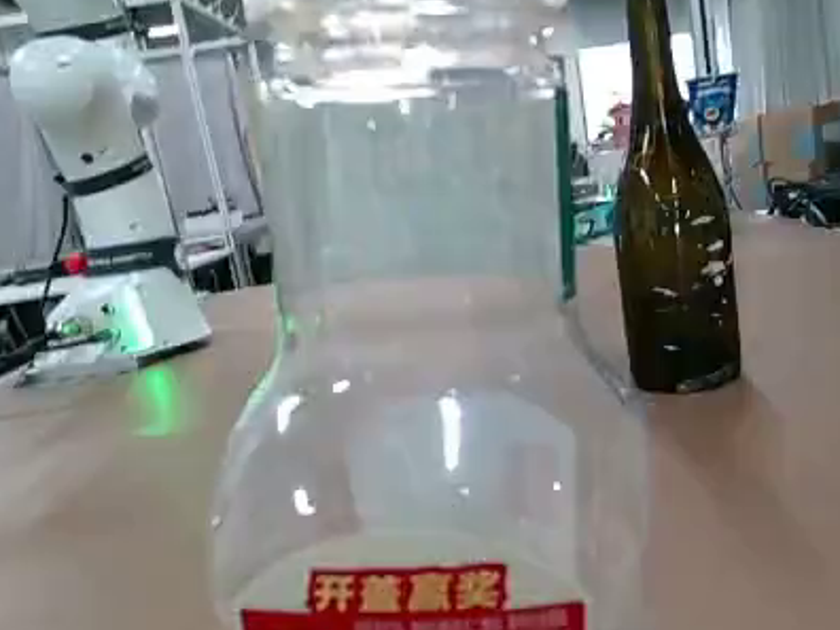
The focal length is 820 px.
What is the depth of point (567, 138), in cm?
10.9
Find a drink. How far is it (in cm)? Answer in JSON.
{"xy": [427, 525], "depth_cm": 9.4}
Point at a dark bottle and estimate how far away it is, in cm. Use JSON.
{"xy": [673, 232], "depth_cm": 58.5}
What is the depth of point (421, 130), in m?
0.10
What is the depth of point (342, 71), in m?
0.10
